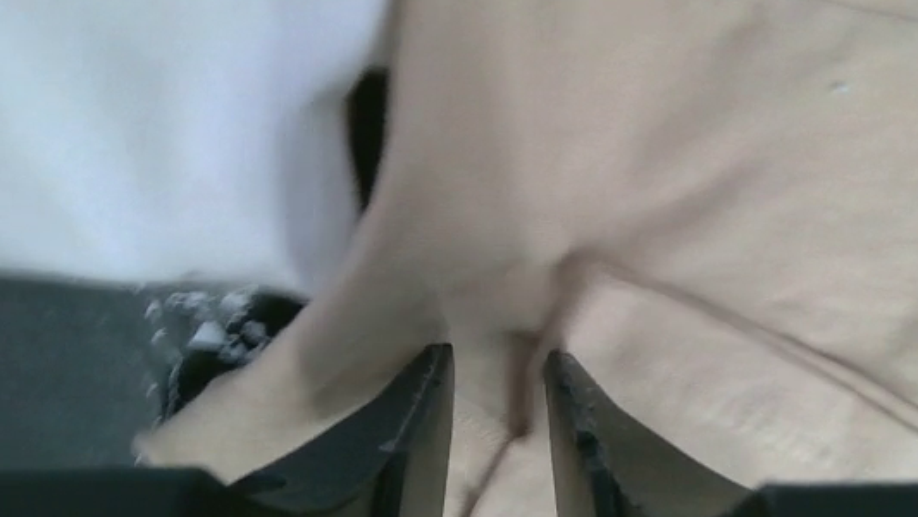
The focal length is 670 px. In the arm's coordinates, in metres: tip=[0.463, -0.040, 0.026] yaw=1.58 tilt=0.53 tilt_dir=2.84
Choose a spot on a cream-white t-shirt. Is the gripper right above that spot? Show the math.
Cream-white t-shirt: pixel (143, 49)
Going straight down, the gripper lands at: (492, 345)
Gap right in the picture ~ -0.057 m
Gap up in the picture ~ 0.067 m
Picture right, in the arm's axes = (cos(yaw), sin(yaw)) = (cos(1.58), sin(1.58)) = (-0.009, 1.000)
Picture up, in the arm's axes = (-sin(yaw), cos(yaw)) = (-1.000, -0.009)
Move = gap right * picture right + gap up * picture up = -0.057 * (-0.009, 1.000) + 0.067 * (-1.000, -0.009) = (-0.066, -0.058) m
New position = tip + move = (0.463, -0.040) + (-0.066, -0.058) = (0.397, -0.098) m
Length of the move = sqrt((-0.066)**2 + (-0.058)**2) = 0.088 m
Lined up (within 0.02 m)? 0.088 >= 0.02, so no
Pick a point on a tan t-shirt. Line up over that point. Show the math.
Tan t-shirt: pixel (731, 169)
Going straight down, the gripper lands at: (492, 345)
Gap right in the picture ~ 0.054 m
Gap up in the picture ~ 0.041 m
Picture right, in the arm's axes = (cos(yaw), sin(yaw)) = (cos(1.58), sin(1.58)) = (-0.009, 1.000)
Picture up, in the arm's axes = (-sin(yaw), cos(yaw)) = (-1.000, -0.009)
Move = gap right * picture right + gap up * picture up = 0.054 * (-0.009, 1.000) + 0.041 * (-1.000, -0.009) = (-0.041, 0.054) m
New position = tip + move = (0.463, -0.040) + (-0.041, 0.054) = (0.422, 0.014) m
Length of the move = sqrt((-0.041)**2 + 0.054**2) = 0.068 m
Lined up to begin with (within 0.02 m)? 0.068 >= 0.02, so no
